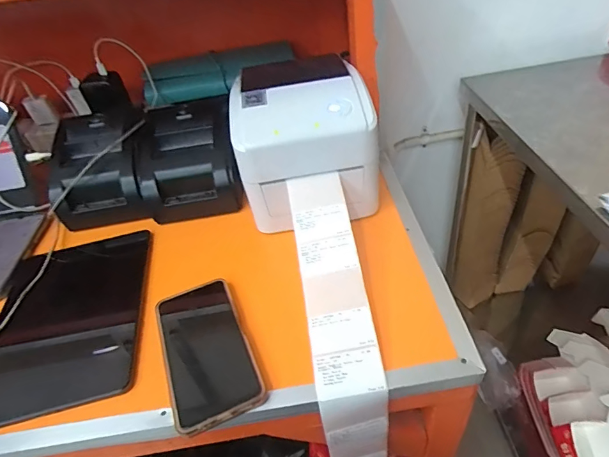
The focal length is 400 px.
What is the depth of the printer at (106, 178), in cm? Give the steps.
Edges: (98, 114), (98, 227)
True size ≈ 16.6 cm
Size in the image = 227 - 114 = 113 px
Distance = focal length × true size / size in the image = 400 × 16.6 / 113 = 58.8 cm
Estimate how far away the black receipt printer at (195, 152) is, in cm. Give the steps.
Edges: (176, 104), (196, 219)
True size ≈ 16.9 cm
Size in the image = √((196 - 176)² + (219 - 104)²) = 117 px
Distance = focal length × true size / size in the image = 400 × 16.9 / 117 = 57.8 cm
